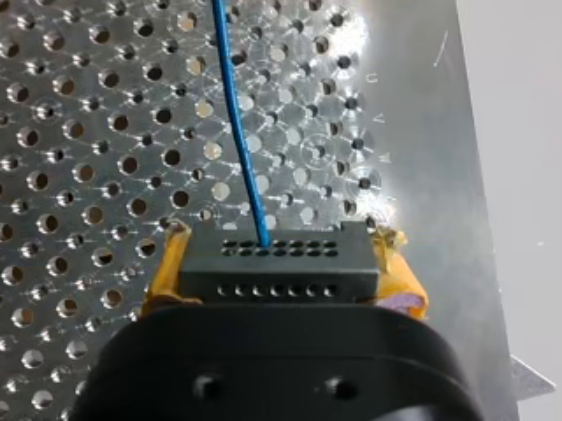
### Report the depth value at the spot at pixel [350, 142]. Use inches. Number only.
10.1

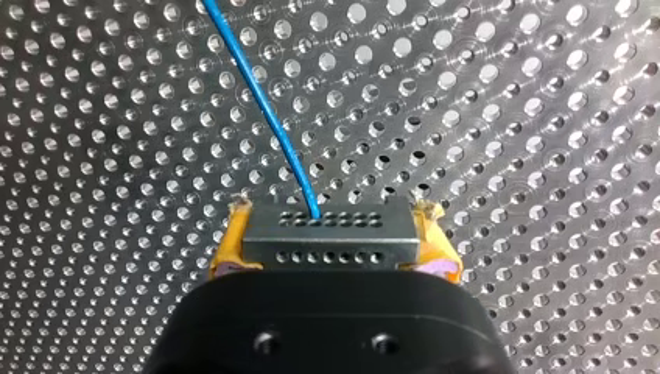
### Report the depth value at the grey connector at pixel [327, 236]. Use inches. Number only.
4.8

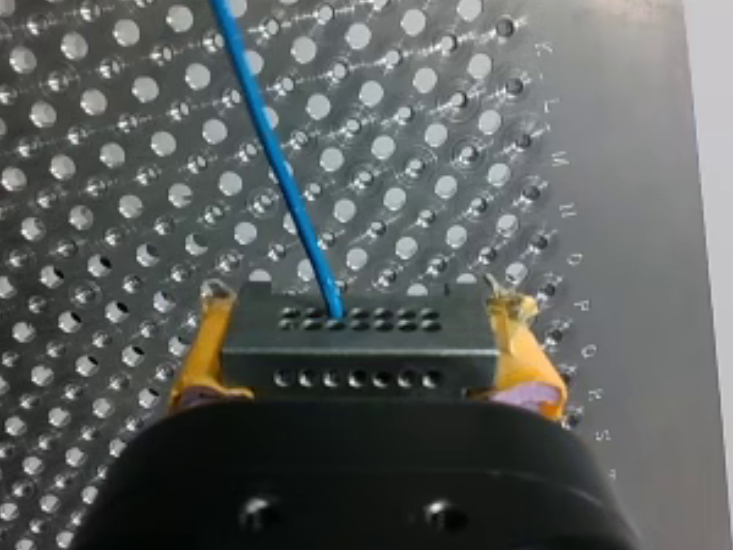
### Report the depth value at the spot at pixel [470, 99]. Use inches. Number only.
10.4

